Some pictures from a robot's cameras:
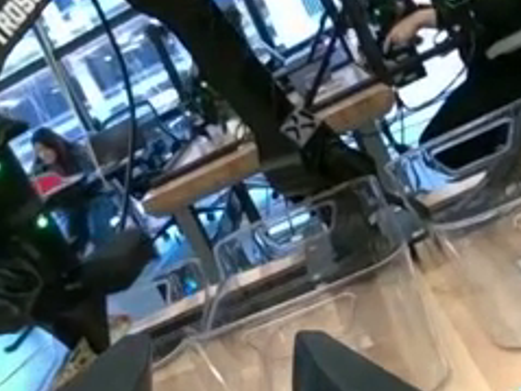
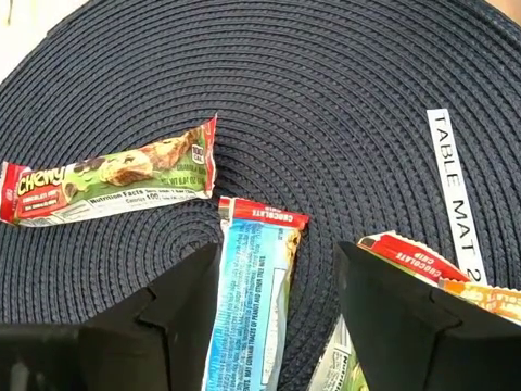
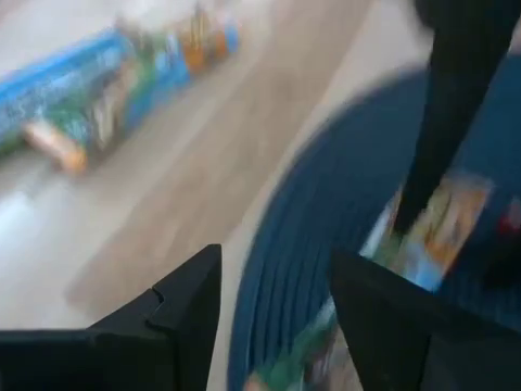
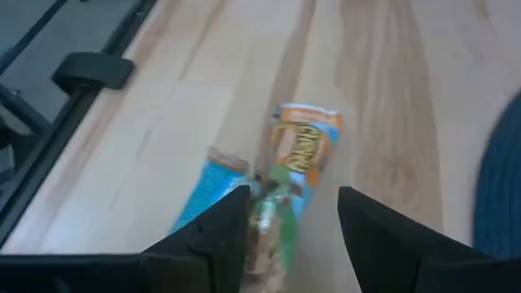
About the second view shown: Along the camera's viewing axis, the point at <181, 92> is 20.4 centimetres out.
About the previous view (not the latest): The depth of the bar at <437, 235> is 14.5 centimetres.
